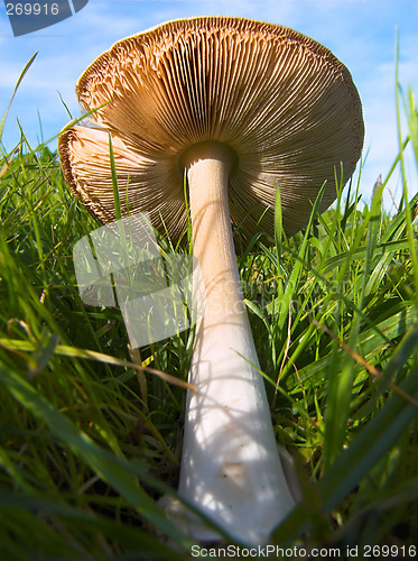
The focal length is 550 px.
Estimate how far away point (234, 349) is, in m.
0.144
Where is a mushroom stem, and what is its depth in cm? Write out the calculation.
Location: (226, 378)
Opposite edges: (206, 143), (240, 540)
Span in pixels = √((240 - 206)² + (540 - 143)²) = 398 px
Physical span ≈ 9.7 cm
Distance = focal length · physical span / span in pixels = 550 · 9.7 / 398 = 13.4 cm
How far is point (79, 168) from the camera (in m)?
0.188
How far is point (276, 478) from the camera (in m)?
0.125
